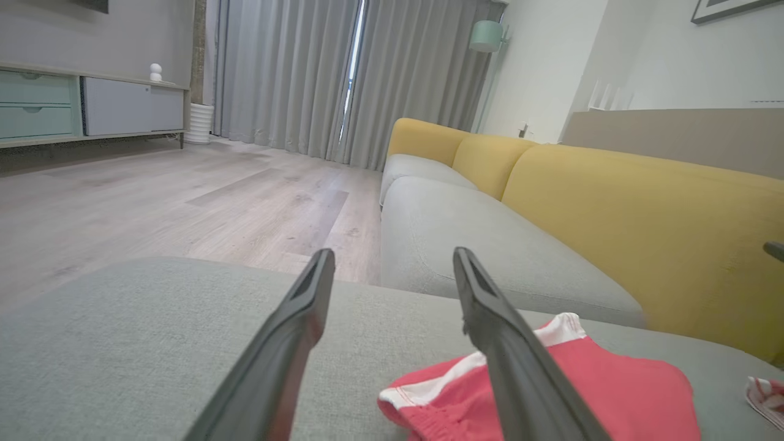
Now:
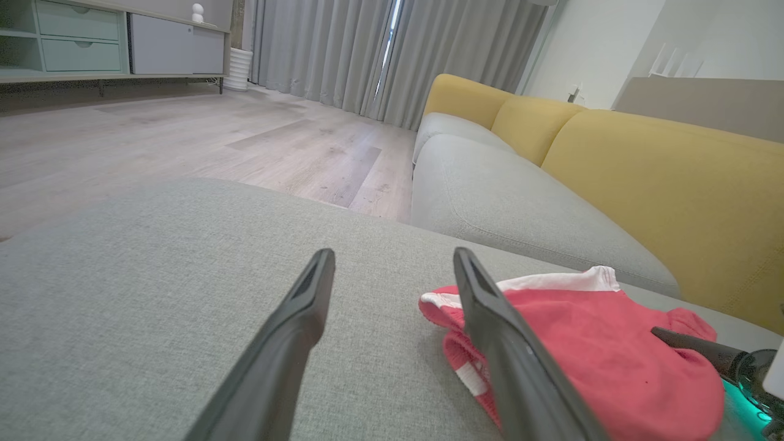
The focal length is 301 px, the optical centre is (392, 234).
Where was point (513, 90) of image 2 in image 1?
[469, 129]
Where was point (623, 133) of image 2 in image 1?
[571, 165]
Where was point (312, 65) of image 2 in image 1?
[274, 115]
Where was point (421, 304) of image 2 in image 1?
[380, 402]
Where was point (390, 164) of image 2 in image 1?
[358, 207]
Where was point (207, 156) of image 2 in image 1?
[165, 216]
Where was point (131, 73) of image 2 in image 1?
[84, 135]
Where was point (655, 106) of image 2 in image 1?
[597, 137]
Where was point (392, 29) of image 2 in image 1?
[350, 79]
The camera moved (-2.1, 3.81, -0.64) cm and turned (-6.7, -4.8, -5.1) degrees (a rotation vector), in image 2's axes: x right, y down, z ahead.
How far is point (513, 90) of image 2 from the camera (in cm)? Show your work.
Same point in image 1: (469, 129)
Lens distortion: small
With the camera's turn undone = (469, 129) rotated by (6.7, 4.8, 5.1) degrees = (513, 93)
Shift in y = 93 - 90 = 3 px, too small to triangulate
Depth by eye ≈ 327.4 cm
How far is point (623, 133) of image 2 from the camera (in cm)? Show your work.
Same point in image 1: (571, 165)
Lens distortion: small
With the camera's turn undone = (571, 165) rotated by (6.7, 4.8, 5.1) degrees = (621, 141)
Shift in y = 141 - 133 = 8 px, too small to triangulate
Depth by eye ≈ 104.4 cm
